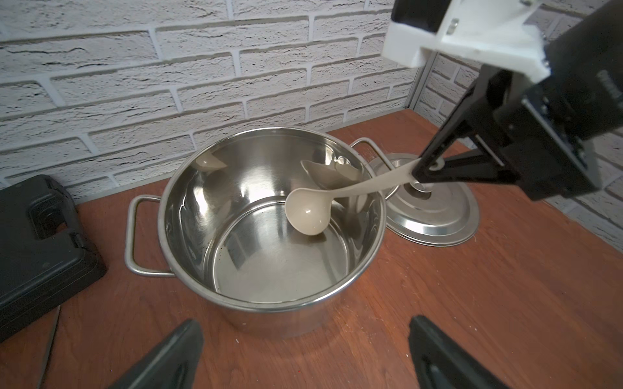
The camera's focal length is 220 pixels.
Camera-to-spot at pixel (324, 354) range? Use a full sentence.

From where the picture was taken, the spot at pixel (324, 354) is about 306 millimeters away.

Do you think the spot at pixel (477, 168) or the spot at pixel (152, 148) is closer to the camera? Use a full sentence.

In this photo, of the spot at pixel (477, 168) and the spot at pixel (152, 148), the one closer to the camera is the spot at pixel (477, 168).

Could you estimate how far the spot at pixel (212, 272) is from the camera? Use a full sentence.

Along the camera's viewing axis, the spot at pixel (212, 272) is 355 millimeters out.

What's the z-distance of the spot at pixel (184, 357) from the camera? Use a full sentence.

Measured from the camera, the spot at pixel (184, 357) is 80 millimeters away.

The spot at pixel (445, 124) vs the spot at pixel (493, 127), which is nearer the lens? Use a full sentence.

When the spot at pixel (445, 124) and the spot at pixel (493, 127) are compared by distance to the camera, the closer is the spot at pixel (493, 127).

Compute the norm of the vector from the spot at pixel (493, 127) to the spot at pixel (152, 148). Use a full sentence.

The distance of the spot at pixel (493, 127) from the spot at pixel (152, 148) is about 571 millimeters.

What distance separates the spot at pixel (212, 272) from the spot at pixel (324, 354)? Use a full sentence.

Going straight from the spot at pixel (212, 272) to the spot at pixel (324, 354) covers 207 millimeters.

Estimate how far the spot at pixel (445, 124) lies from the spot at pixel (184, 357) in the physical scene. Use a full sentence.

Taking depth into account, the spot at pixel (184, 357) and the spot at pixel (445, 124) are 218 millimeters apart.

